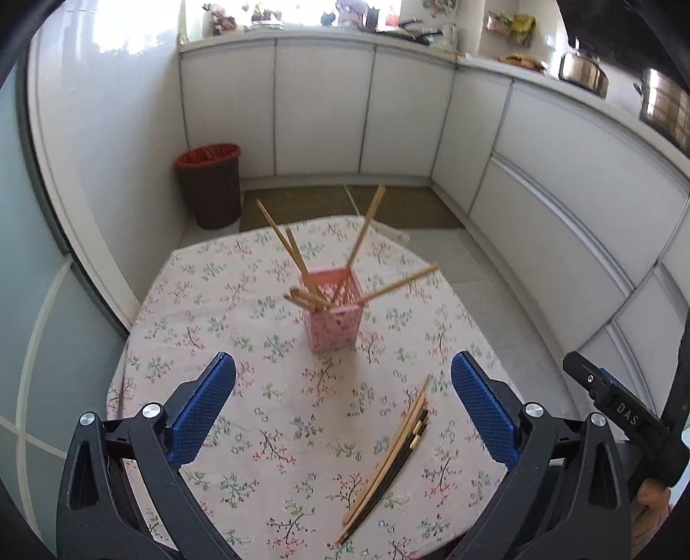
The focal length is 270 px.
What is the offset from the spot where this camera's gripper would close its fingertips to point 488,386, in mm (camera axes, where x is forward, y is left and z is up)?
(-51, -51, -3)

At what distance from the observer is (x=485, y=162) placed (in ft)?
2.886

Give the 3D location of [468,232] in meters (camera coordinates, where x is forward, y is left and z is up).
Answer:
(1.126, -0.576, 0.226)

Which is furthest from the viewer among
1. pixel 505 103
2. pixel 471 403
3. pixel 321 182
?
pixel 321 182

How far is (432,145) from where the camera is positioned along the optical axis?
116.9 cm

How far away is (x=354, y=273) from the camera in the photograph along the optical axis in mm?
360

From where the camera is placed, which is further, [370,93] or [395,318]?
[370,93]

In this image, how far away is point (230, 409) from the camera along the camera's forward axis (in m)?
0.304

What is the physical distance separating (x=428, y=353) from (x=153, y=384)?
17.02 inches

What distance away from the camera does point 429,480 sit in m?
0.258

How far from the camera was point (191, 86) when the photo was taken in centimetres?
72.4

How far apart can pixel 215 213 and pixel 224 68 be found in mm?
618

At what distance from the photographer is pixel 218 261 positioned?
48.7cm

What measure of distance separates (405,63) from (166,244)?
1.200 m

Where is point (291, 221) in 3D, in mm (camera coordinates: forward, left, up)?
(1045, 217, 244)

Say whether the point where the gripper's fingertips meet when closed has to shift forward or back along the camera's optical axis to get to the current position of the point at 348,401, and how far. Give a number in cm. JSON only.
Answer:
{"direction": "forward", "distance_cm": 20.3}

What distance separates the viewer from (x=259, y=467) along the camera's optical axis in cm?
25.6

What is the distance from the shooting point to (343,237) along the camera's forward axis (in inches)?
22.06

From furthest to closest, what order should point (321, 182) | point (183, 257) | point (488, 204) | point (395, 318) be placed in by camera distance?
point (321, 182) > point (488, 204) > point (183, 257) > point (395, 318)

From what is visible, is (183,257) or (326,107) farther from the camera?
(326,107)

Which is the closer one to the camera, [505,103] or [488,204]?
[505,103]

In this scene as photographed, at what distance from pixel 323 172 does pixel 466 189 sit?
0.673 m

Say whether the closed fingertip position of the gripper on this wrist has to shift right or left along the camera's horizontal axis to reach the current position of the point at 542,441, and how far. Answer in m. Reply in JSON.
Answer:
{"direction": "right", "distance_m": 0.055}

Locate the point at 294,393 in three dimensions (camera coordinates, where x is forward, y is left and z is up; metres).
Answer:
(0.334, 0.069, -0.153)

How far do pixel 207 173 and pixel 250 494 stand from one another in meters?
0.921

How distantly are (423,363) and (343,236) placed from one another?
0.312 metres

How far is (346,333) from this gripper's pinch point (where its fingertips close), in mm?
238
